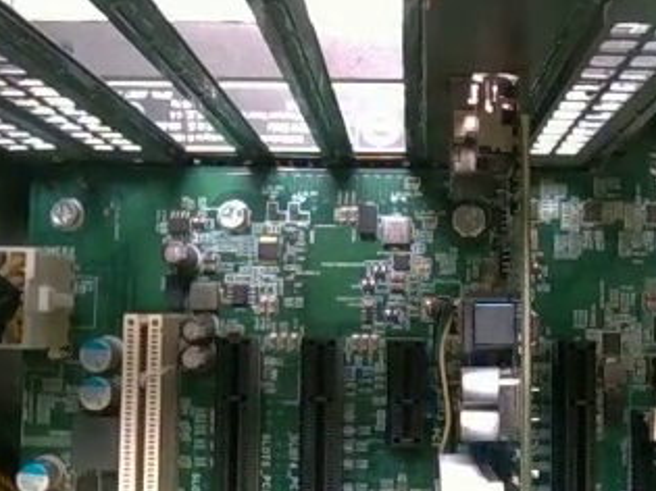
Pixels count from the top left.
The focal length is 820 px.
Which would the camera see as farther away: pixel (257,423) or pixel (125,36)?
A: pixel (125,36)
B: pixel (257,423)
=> B: pixel (257,423)
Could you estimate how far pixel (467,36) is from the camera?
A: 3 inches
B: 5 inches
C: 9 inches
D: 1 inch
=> B: 5 inches
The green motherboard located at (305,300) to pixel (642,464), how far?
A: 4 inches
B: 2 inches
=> A: 4 inches
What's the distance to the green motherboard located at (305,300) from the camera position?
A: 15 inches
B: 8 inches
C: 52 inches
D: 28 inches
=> B: 8 inches
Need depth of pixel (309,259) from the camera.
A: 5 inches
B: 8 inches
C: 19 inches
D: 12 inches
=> B: 8 inches
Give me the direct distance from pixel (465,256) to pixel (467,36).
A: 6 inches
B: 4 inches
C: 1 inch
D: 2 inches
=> B: 4 inches
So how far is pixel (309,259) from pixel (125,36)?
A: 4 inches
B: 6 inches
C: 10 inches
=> A: 4 inches
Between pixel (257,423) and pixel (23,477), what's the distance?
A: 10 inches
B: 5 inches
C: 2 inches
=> C: 2 inches
